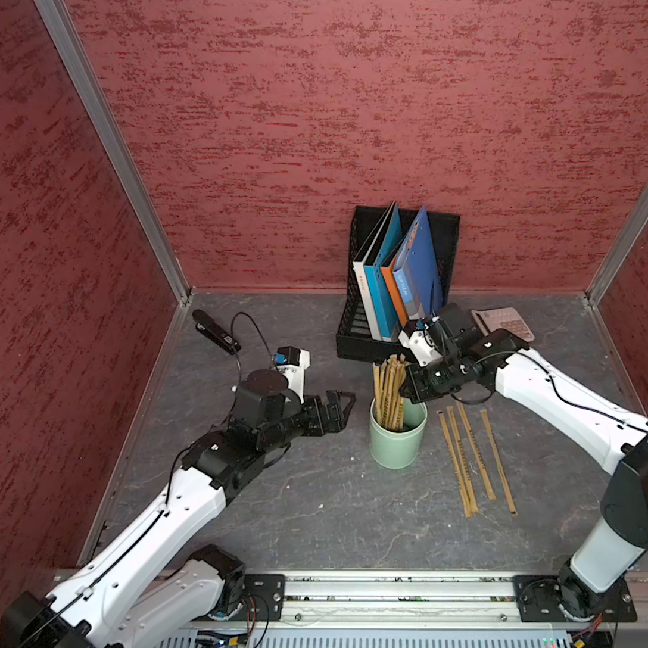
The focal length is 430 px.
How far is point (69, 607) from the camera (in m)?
0.405
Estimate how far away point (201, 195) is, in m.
1.028
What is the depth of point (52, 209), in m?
0.762
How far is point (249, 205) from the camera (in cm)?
104.8
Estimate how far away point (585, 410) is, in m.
0.502
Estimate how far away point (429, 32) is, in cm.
76.3
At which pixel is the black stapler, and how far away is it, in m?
(205, 326), 1.109 m
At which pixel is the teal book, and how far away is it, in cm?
(380, 304), 92.4 cm
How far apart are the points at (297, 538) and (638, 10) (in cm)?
112.4
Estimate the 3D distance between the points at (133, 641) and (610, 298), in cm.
126.0
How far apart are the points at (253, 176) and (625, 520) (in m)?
0.938
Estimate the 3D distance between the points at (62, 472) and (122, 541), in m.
0.449
